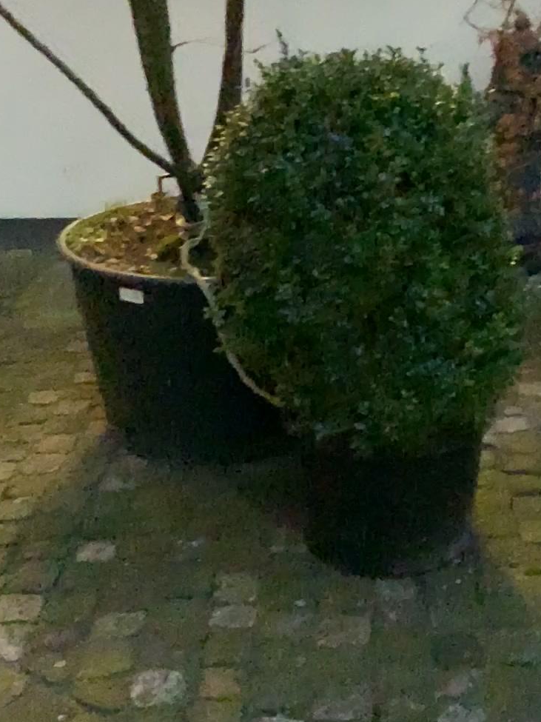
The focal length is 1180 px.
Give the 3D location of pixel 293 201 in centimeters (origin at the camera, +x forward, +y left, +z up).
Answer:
(203, -4, 28)

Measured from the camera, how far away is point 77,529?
259 cm

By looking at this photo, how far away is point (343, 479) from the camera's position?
2.30 meters

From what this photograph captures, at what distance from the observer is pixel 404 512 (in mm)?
2320

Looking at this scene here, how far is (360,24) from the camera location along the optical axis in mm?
4210

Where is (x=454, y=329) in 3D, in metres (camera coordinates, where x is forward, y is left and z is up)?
(2.12, -0.33, 0.06)

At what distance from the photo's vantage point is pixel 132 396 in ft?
9.23

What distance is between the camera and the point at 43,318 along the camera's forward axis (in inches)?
152

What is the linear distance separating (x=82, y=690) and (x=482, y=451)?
1.19m

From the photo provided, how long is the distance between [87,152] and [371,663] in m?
2.90

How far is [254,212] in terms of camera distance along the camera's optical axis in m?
2.11

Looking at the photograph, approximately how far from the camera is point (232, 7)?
2.42 meters

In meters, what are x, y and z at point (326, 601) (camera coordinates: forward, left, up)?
(2.28, -0.11, -0.46)

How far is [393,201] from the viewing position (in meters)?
2.00
